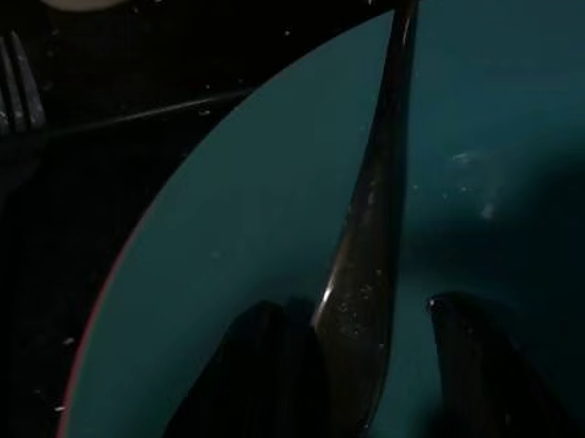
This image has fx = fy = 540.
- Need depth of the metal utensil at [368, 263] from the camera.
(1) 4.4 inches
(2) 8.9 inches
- 1
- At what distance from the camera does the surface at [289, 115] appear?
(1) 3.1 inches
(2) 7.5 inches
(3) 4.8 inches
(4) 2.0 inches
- 3
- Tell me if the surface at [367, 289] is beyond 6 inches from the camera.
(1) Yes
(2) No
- 2
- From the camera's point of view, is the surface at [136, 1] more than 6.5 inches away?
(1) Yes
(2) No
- 1
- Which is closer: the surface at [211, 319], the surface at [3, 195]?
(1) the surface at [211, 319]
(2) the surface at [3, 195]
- 1
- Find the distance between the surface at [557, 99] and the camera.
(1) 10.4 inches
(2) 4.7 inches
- 2
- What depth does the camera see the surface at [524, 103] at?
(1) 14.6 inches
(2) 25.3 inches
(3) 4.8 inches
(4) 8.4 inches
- 3
